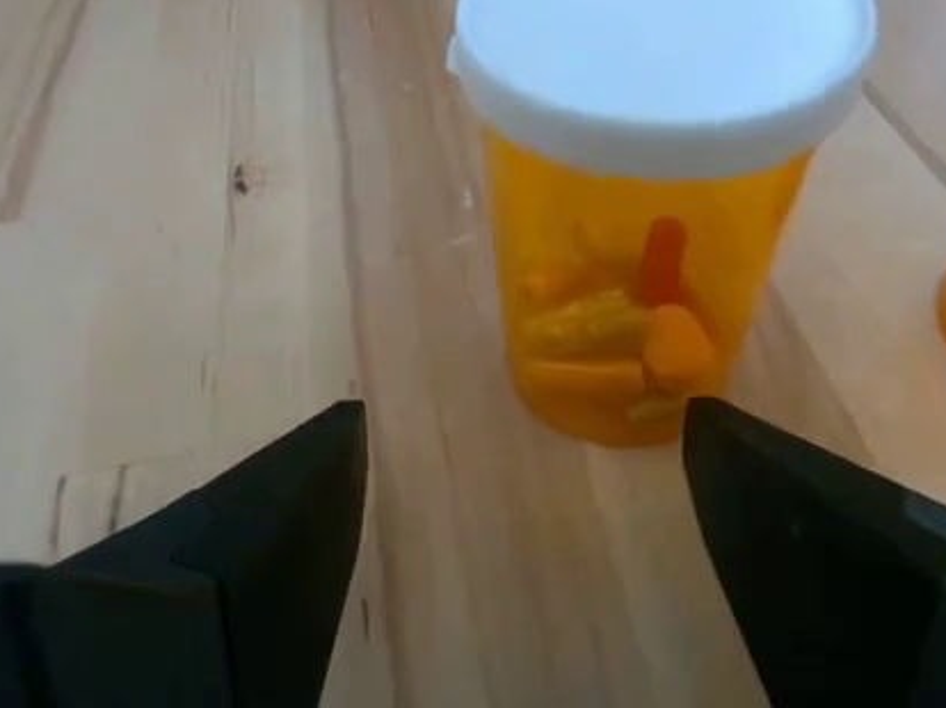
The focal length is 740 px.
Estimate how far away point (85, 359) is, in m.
0.14
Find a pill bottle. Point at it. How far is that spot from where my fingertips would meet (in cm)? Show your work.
Where the fingertips would meet: pixel (533, 434), depth ≈ 11.0 cm
Pill bottle: pixel (666, 44), depth ≈ 7.3 cm
Forward = object depth − fingertip depth = 7.3 − 11.0 = -3.7 cm
Right of the fingertips ≈ 1.0 cm
Down from the fingertips ≈ -4.5 cm
Straight-line distance = √(forward² + right² + down²) = √((-3.7)² + 1.0² + (-4.5)²) = 5.9 cm
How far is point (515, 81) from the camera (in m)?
0.07
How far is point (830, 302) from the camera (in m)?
0.13
